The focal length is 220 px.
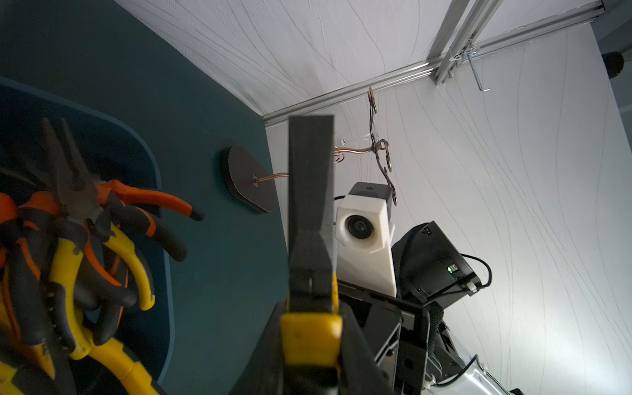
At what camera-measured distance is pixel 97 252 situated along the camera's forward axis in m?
0.183

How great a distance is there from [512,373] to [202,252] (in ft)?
2.736

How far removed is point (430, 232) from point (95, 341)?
0.300 m

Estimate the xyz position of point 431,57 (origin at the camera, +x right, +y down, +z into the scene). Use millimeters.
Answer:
(337, -356, 628)

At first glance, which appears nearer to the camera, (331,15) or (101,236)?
(101,236)

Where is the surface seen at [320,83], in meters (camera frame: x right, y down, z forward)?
(0.024, -0.290, 0.638)

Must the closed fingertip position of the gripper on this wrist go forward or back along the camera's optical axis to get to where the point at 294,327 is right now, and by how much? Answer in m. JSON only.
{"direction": "back", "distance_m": 0.028}

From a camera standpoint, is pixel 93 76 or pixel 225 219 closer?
pixel 93 76

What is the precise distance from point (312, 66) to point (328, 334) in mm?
598

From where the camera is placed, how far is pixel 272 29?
0.429 m

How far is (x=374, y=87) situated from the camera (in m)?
0.674

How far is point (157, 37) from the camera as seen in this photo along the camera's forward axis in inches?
14.37

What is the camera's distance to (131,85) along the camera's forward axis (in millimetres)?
303

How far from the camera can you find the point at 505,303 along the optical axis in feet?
1.952

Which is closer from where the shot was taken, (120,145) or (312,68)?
(120,145)

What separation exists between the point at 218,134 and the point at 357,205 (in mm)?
421

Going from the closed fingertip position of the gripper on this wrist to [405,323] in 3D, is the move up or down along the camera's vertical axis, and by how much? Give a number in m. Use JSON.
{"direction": "down", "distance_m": 0.038}

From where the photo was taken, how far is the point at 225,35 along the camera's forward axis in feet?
1.368

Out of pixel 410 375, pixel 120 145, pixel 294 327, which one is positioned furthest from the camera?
pixel 120 145

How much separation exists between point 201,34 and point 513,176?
809 millimetres

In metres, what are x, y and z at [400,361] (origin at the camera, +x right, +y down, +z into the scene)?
(0.061, 0.110, 0.153)

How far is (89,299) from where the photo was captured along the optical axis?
0.171 metres

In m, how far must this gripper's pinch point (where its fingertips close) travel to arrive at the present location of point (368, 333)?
0.061

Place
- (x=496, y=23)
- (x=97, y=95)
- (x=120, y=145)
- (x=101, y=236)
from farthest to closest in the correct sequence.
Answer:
(x=496, y=23) → (x=97, y=95) → (x=120, y=145) → (x=101, y=236)

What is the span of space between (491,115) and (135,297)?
82.8 centimetres

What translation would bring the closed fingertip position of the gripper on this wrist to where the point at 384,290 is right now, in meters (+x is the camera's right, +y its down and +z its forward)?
(0.053, 0.018, 0.068)

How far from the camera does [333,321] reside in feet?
0.224
